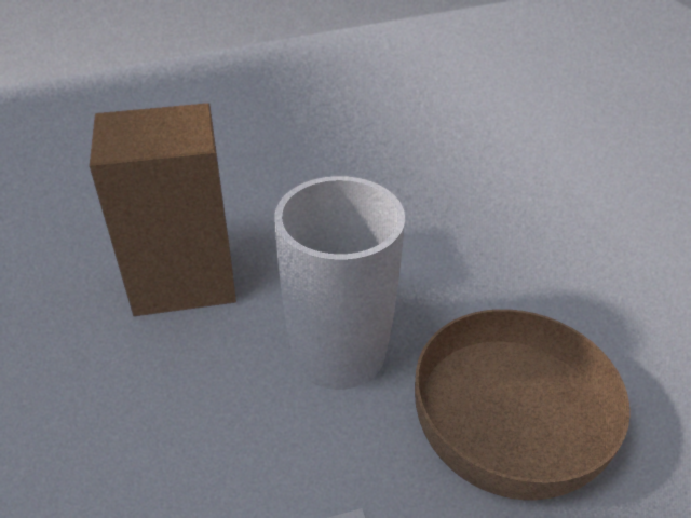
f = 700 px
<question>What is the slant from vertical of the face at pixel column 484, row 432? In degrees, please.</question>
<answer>90</answer>
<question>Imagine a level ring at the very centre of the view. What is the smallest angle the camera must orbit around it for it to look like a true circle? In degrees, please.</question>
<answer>47</answer>
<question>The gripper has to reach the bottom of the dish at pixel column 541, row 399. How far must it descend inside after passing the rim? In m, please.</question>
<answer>0.02</answer>
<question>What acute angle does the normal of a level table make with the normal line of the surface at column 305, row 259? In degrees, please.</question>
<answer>89</answer>
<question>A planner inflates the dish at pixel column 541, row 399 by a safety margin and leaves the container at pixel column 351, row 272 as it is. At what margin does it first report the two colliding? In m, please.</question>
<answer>0.02</answer>
